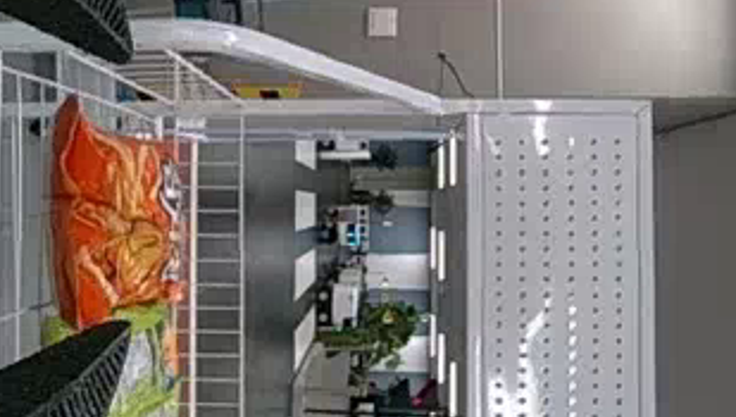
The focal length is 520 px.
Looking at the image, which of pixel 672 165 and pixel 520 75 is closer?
pixel 520 75

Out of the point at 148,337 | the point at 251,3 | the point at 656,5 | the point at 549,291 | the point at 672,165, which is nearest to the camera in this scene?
the point at 148,337

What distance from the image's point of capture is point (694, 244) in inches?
102.33

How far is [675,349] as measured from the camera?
109.76 inches

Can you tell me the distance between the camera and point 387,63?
217.9 cm

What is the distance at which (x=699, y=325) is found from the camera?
101.87 inches

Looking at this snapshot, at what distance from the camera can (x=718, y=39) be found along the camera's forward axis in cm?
212.4

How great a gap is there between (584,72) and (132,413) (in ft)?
7.096

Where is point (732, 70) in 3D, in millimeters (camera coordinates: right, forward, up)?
(1454, 2122, 555)

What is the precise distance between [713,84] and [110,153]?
7.897 ft

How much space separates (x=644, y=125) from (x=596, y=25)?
1829 mm

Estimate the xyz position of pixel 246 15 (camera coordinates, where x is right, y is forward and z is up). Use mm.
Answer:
(-453, 1867, 718)

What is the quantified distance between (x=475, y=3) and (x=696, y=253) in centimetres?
162.4

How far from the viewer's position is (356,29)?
7.146 feet

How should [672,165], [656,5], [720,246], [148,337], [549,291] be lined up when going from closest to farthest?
1. [148,337]
2. [549,291]
3. [656,5]
4. [720,246]
5. [672,165]

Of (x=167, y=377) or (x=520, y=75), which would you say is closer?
(x=167, y=377)

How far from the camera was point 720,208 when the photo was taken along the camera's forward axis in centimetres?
241.0

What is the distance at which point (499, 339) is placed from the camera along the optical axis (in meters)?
0.562

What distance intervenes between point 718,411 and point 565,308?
8.119 ft

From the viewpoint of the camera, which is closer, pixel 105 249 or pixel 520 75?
pixel 105 249

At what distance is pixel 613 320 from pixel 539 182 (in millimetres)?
169

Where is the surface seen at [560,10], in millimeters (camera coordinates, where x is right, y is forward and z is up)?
(794, 2149, 820)

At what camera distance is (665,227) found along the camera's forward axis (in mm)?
2863
